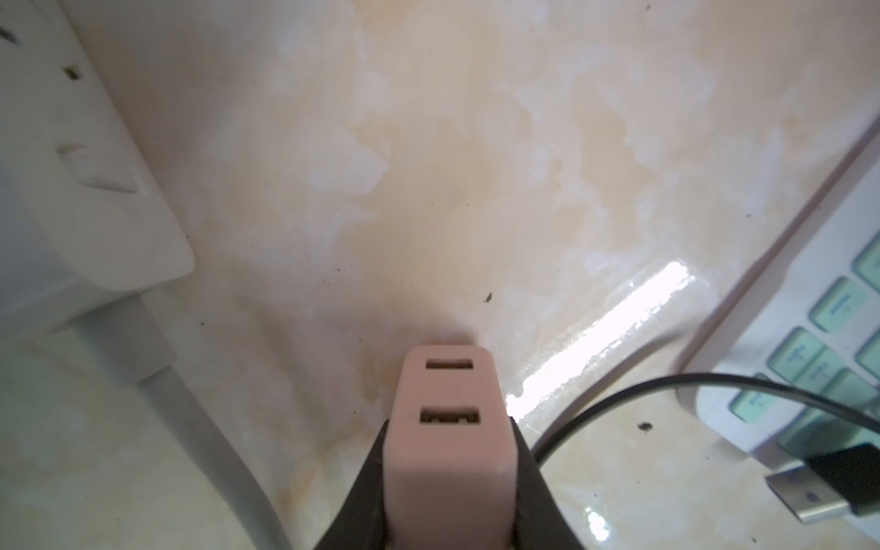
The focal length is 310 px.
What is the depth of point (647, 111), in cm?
8.3
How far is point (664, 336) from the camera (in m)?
0.095
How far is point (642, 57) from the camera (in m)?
0.081
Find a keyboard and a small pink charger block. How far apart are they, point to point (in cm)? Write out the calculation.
Keyboard: pixel (795, 333), depth ≈ 9.2 cm
Small pink charger block: pixel (450, 443), depth ≈ 6.1 cm
Difference across the image ≈ 10.5 cm
Depth difference = 9.2 − 6.1 = 3.1 cm
Distance = √(difference across the image² + depth difference²) = √(10.5² + 3.1²) = 10.9 cm
